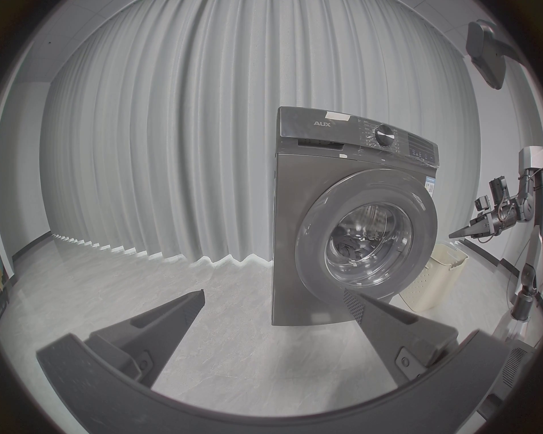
The pleated white curtain at (169, 141) is at a depth of 74.9 centimeters.
Measured point to point, the point at (315, 225) and the pleated white curtain at (169, 141) are 97.7 centimeters apart.
The distance from the camera to the point at (315, 225) is 38.1 centimeters.
From the lens, the point at (222, 271) is about 97.1 centimeters away.
Between the point at (149, 298) and the point at (306, 150), the distance is 109.1 centimeters.
From the viewpoint of this photo, the point at (306, 150) is 34.8 centimeters away.
Along the camera's viewing axis, the point at (368, 154) is 34.1 centimeters out.
